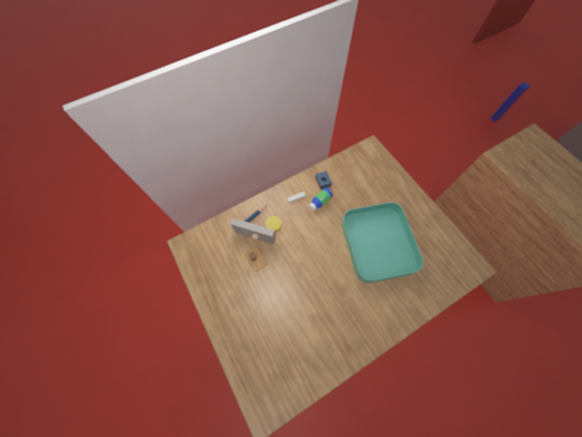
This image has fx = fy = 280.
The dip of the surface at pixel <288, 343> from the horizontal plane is 0 deg.
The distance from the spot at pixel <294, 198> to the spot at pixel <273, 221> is 0.127 m.
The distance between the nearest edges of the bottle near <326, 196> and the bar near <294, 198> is 0.035 m.
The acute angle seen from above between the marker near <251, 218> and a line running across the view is 43 deg.
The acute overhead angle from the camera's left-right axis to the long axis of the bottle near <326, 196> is 44 deg.
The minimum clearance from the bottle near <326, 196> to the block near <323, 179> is 0.012 m.
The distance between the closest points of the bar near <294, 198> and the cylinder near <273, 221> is 0.081 m.
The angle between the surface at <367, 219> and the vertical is 90 deg.
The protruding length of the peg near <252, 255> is 0.024 m.
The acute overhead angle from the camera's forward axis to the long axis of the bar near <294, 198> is 67 deg.
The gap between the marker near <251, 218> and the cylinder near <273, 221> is 0.040 m.
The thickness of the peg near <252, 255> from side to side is 0.027 m.
